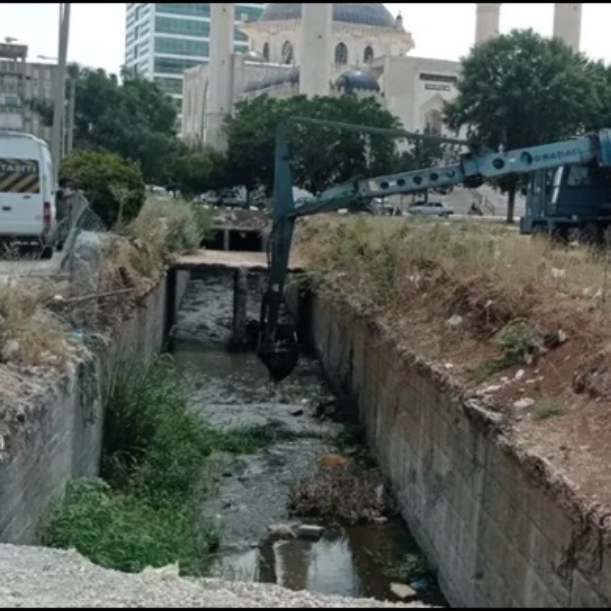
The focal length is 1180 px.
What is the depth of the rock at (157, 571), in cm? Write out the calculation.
Opposite edges: (141, 573), (180, 568)
Real size ≈ 22.0 cm
Apparent size = √((180 − 141)² + (573 − 568)²) = 39 px
Depth = focal length × real size / apparent size = 1180 × 22.0 / 39 = 665.6 cm
